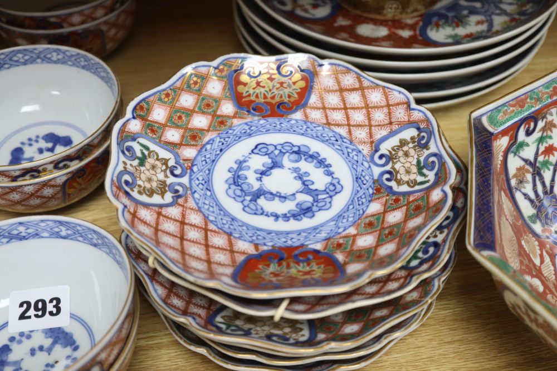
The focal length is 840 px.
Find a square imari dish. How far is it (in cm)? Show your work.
Position in the image: (278, 176)
Edge pixels: (108, 171), (451, 182)
Apparent size = √((451 − 108)² + (182 − 171)²) = 343 px
True size ≈ 21.5 cm
Distance = focal length × true size ÷ apparent size = 840 × 21.5 ÷ 343 = 52.7 cm
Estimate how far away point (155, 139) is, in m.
0.539
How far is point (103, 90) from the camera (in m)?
0.614
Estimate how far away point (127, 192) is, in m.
0.498
